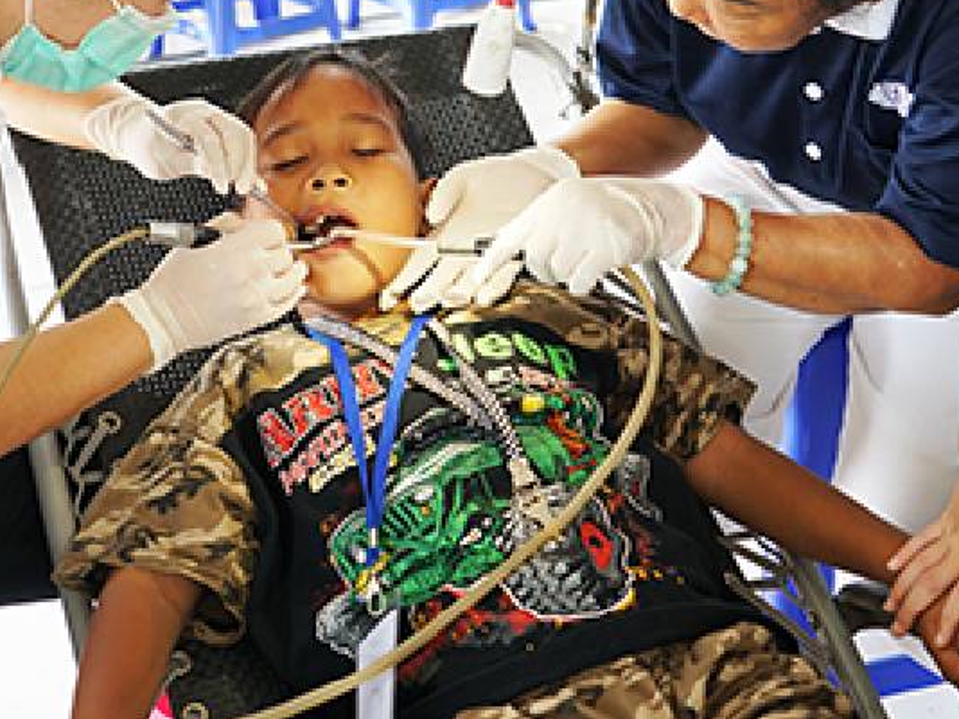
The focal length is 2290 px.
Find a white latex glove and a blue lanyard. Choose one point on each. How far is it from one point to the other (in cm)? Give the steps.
White latex glove: at (598, 229), depth ≈ 151.7 cm
Blue lanyard: at (385, 425), depth ≈ 154.5 cm
Difference in the image plane ≈ 19.4 cm
Depth difference = 154.5 - 151.7 = 2.8 cm
Distance = √(difference in the image plane² + depth difference²) = √(19.4² + 2.8²) = 19.6 cm
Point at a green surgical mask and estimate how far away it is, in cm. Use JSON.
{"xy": [87, 53], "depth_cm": 147.8}
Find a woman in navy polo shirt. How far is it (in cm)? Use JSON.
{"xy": [792, 81], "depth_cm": 172.5}
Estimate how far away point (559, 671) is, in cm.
144.7
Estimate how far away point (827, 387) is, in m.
1.93
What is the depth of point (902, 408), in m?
1.82
